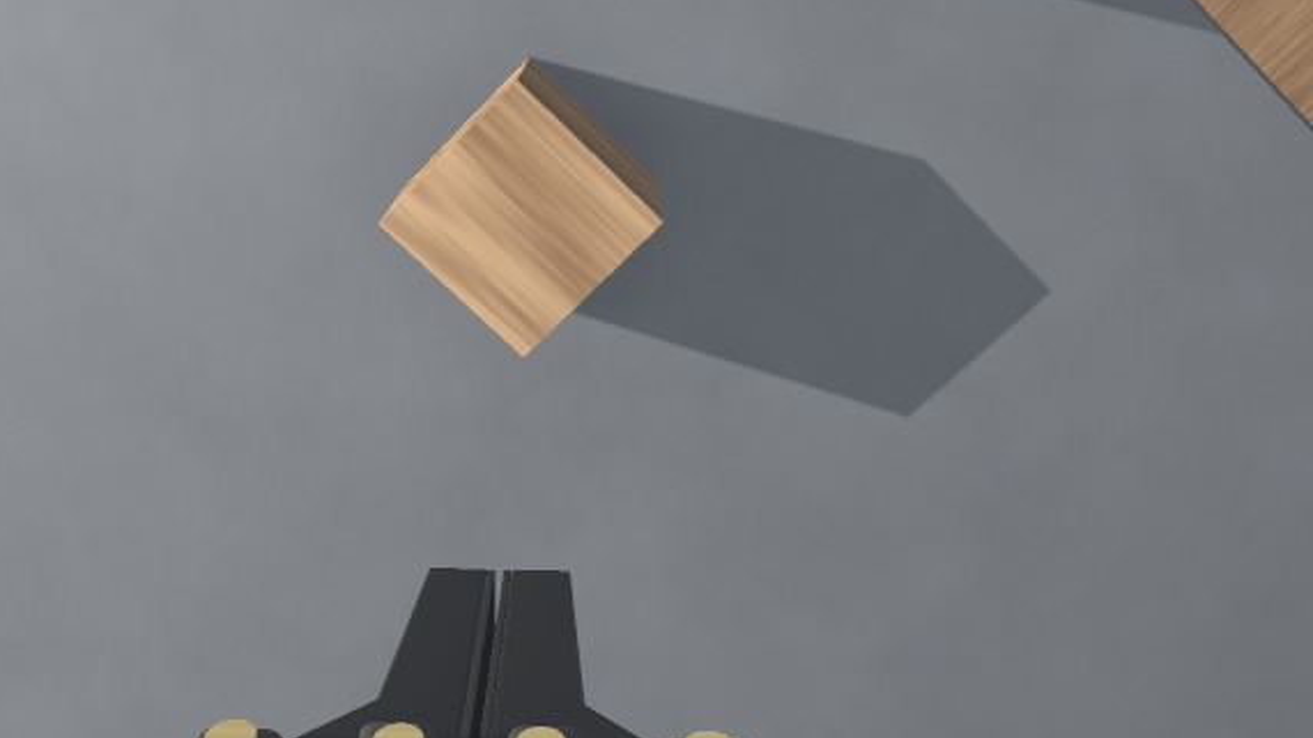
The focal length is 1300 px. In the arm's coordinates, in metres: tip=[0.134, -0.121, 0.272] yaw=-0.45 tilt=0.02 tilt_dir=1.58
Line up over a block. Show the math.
Block: at (525, 208)
Spot straight below the gripper: (563, 200)
Offset right in the picture ≈ -0.011 m
Offset up in the picture ≈ -0.003 m
Picture right, in the arm's axes = (cos(yaw), sin(yaw)) = (cos(-0.45), sin(-0.45)) = (0.900, -0.435)
Picture up, in the arm's axes = (-sin(yaw), cos(yaw)) = (0.435, 0.900)
Move = offset right * picture right + offset up * picture up = -0.011 * (0.900, -0.435) + (-0.003) * (0.435, 0.900) = (-0.011, 0.002) m
Goal = tip + move = (0.134, -0.121) + (-0.011, 0.002) = (0.123, -0.119) m
Length of the move = sqrt((-0.011)^2 + 0.002^2) = 0.011 m
Lined up to begin with (within 0.02 m)? 0.011 < 0.02, so yes
